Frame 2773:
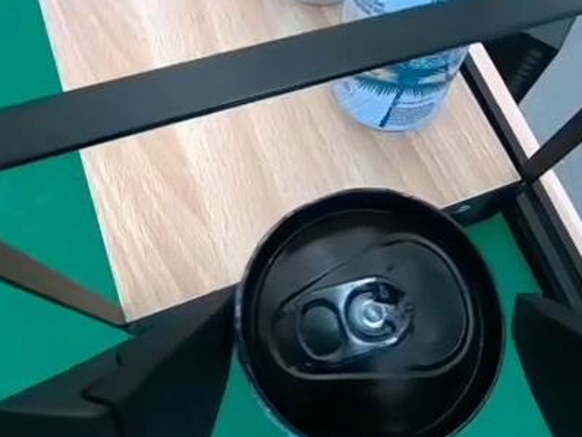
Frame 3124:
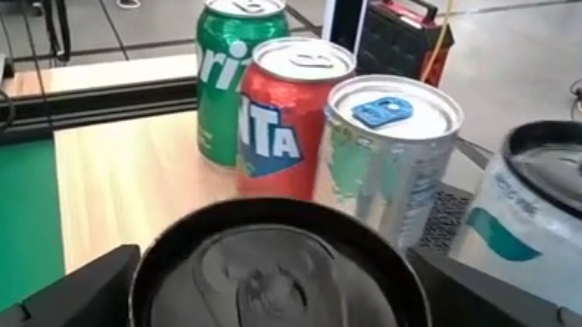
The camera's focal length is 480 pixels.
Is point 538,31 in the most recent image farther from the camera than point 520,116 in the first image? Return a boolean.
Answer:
True
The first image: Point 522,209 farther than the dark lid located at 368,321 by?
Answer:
15.6 cm.
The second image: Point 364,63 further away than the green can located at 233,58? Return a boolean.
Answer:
True
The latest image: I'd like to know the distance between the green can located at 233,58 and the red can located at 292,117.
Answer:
8.9 cm.
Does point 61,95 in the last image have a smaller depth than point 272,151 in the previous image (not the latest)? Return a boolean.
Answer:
False
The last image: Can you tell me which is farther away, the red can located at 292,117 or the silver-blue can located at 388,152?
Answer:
The red can.
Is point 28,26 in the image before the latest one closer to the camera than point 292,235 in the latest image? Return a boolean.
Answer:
False
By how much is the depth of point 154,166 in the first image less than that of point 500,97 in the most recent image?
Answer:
233.1 cm.
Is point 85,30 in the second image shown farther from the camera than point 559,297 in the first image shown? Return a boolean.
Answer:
True
